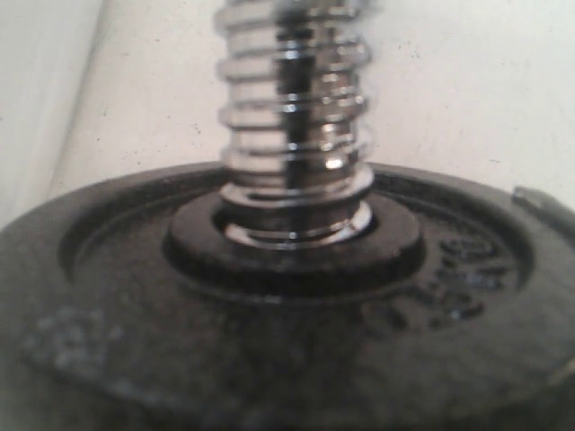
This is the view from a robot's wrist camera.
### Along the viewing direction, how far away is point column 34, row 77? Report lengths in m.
0.152 m

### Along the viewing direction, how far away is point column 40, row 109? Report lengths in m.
0.153 m

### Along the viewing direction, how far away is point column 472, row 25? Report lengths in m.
0.162 m

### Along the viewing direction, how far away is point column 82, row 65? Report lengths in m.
0.153 m

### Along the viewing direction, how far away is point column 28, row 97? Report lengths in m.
0.152 m

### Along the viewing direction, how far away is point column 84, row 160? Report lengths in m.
0.157 m

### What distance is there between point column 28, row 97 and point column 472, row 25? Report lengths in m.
0.158 m

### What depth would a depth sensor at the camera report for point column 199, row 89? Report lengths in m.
0.159 m

